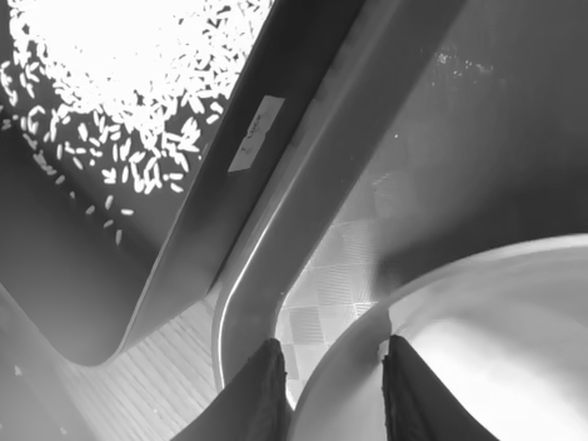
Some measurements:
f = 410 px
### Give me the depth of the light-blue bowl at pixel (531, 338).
It's about 101mm away.

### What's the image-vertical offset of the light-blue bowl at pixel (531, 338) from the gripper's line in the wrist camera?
Around 3mm up, I think.

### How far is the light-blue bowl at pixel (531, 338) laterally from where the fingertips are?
Probably 51mm right.

